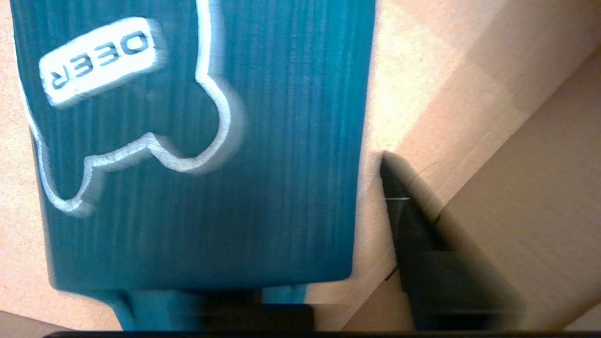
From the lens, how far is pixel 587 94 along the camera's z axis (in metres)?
0.105

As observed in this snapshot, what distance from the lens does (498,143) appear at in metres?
0.118

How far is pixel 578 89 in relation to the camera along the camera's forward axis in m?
0.107

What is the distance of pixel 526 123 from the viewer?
11.8cm

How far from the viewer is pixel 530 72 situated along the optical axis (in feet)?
0.352

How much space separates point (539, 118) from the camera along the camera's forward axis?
113mm

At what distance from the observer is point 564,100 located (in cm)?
10.9

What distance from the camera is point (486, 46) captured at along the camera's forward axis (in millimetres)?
104

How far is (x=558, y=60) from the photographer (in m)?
0.105
